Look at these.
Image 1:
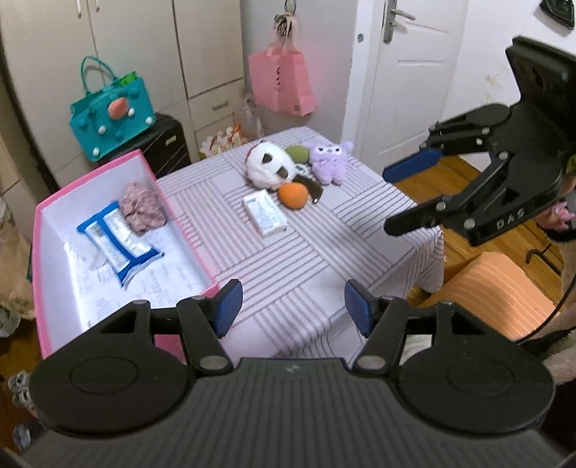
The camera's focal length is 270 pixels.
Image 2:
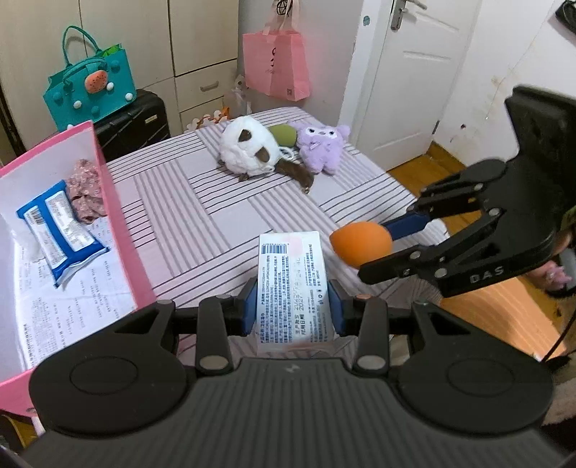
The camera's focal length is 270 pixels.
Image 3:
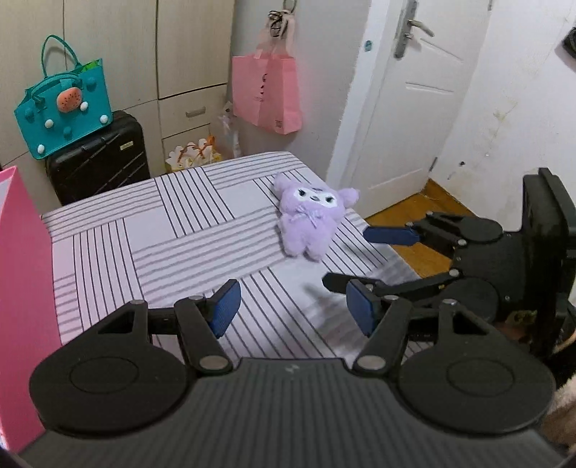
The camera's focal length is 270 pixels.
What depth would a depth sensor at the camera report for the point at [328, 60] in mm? 690 mm.
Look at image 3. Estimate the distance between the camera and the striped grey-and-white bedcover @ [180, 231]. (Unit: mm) 284 mm.
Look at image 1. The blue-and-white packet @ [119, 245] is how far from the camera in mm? 332 mm.
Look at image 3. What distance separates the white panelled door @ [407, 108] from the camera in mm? 918 mm.
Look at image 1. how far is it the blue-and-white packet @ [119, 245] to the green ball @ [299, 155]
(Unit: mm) 346 mm.
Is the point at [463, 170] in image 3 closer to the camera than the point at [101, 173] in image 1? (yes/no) No.
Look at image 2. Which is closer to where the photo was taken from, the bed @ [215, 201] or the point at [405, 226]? The point at [405, 226].
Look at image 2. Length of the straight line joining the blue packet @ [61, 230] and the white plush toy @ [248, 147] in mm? 261 mm.
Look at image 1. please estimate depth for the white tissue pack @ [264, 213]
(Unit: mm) 400 mm.
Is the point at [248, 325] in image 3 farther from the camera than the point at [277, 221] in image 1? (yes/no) No.
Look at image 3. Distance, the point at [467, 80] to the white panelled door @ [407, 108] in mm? 600 mm.
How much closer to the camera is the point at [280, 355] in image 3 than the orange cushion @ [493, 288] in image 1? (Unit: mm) 323 mm.
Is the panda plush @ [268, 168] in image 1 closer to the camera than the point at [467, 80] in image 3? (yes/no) Yes.
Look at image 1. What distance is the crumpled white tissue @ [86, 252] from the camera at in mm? 322 mm.
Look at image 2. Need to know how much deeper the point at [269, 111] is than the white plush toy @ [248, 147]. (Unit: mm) 176 mm.
